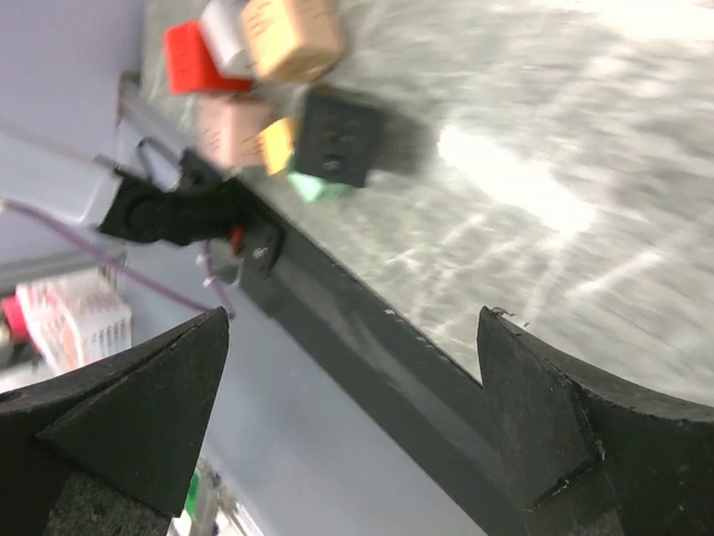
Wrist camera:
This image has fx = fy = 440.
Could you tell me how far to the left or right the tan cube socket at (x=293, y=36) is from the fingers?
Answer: 50 mm left
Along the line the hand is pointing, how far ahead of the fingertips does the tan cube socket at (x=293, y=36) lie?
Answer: Around 256 mm
